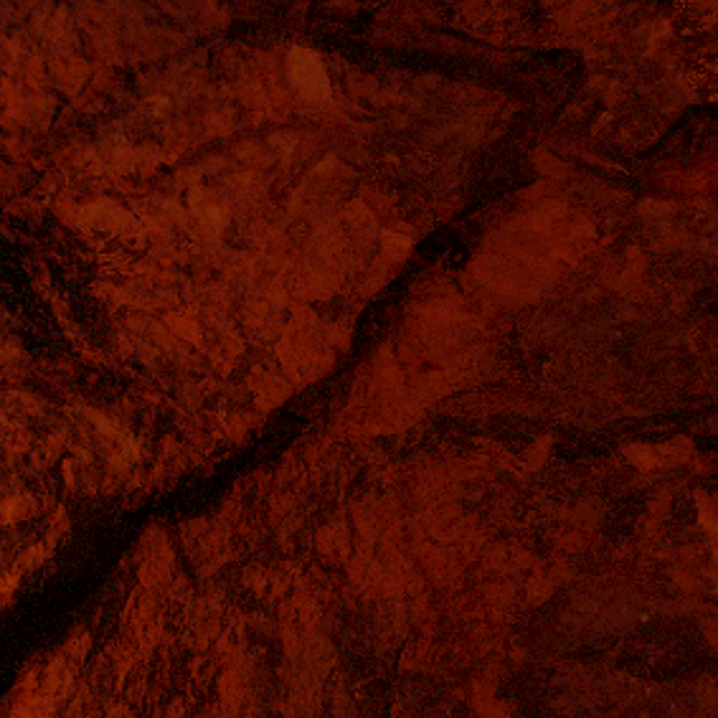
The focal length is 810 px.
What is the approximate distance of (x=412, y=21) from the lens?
1.77m

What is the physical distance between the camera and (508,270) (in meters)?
1.64

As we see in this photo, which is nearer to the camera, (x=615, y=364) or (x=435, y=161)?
(x=615, y=364)

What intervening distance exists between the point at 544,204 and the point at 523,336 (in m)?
0.26

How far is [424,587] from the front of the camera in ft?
5.44

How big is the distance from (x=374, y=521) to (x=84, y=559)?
2.06 feet

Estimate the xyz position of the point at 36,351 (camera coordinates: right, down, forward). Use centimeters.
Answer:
(-76, -2, 189)

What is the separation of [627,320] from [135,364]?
1.08 meters

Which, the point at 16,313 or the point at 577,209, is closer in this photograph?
the point at 577,209

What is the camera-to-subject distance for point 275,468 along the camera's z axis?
1769 millimetres

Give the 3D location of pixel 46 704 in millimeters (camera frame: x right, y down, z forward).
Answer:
(-647, 716, 1622)

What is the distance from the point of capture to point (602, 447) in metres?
1.58

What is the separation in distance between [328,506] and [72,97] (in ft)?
3.95

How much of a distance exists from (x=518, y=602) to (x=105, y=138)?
145cm

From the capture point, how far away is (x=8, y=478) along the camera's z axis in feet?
5.78

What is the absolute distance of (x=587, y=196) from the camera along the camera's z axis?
5.28 ft

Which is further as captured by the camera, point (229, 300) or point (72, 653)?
point (229, 300)

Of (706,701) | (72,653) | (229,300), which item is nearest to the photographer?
(706,701)

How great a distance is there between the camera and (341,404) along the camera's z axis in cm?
176

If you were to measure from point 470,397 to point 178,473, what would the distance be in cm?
67

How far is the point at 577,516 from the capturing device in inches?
63.2

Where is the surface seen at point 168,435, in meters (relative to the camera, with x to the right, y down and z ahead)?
(-0.43, 0.18, 1.82)

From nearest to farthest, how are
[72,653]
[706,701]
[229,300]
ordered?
[706,701]
[72,653]
[229,300]
